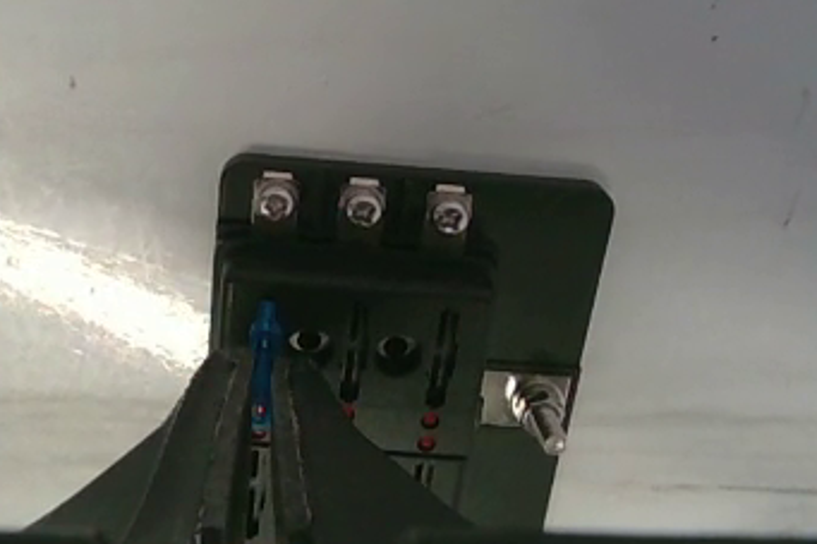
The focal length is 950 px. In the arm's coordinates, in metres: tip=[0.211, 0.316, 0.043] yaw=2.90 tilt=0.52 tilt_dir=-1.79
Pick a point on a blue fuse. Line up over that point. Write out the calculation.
Blue fuse: at (267, 331)
Where the gripper would land: (245, 341)
Offset right in the image ≈ 0.003 m
Offset up in the image ≈ 0.004 m
Image right, in the arm's axes = (cos(yaw), sin(yaw)) = (cos(2.90), sin(2.90)) = (-0.971, 0.239)
Image up, in the arm's axes = (-sin(yaw), cos(yaw)) = (-0.239, -0.971)
Move = offset right × image right + offset up × image up = 0.003 × (-0.971, 0.239) + 0.004 × (-0.239, -0.971) = (-0.004, -0.003) m
Goal = tip + move = (0.211, 0.316) + (-0.004, -0.003) = (0.207, 0.313) m
Distance to move = √((-0.004)² + (-0.003)²) = 0.005 m
Lined up to begin with (within 0.02 m)? 0.005 < 0.02, so yes
